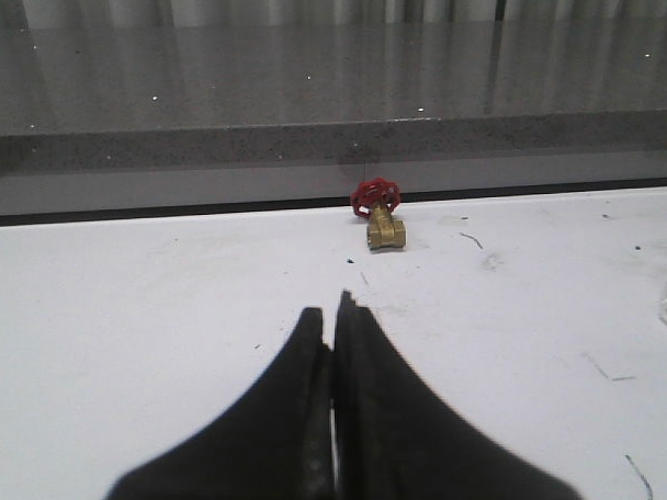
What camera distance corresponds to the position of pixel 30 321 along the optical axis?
418 mm

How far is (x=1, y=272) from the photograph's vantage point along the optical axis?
478mm

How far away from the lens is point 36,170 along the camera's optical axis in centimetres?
52.9

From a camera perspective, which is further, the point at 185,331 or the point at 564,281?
the point at 564,281

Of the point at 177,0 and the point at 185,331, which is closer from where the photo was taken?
the point at 185,331

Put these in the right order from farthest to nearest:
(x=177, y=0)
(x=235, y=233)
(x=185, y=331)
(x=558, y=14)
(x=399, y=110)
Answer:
(x=558, y=14), (x=177, y=0), (x=399, y=110), (x=235, y=233), (x=185, y=331)

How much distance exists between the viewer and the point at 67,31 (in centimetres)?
102.2

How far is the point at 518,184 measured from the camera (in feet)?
1.991

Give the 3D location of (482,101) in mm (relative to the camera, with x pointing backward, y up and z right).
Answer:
(-591, 165, 165)

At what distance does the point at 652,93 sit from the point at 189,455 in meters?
0.699

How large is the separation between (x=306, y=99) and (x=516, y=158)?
243 mm

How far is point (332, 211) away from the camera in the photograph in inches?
22.63

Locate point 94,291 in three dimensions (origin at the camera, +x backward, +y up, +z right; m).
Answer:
(-0.453, -0.034, -0.197)

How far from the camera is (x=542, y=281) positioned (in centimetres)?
46.0

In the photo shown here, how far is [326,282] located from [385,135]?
0.179 m

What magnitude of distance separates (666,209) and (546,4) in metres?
0.742

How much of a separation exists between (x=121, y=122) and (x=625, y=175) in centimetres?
55.7

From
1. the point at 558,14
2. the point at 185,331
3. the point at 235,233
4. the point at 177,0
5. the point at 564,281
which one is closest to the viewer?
the point at 185,331

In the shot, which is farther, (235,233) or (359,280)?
(235,233)

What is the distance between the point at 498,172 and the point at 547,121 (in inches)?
2.91

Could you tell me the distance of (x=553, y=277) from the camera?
46.5 centimetres

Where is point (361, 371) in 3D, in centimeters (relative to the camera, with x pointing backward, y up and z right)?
(-9.1, -2.0, 0.5)

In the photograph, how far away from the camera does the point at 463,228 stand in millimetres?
538
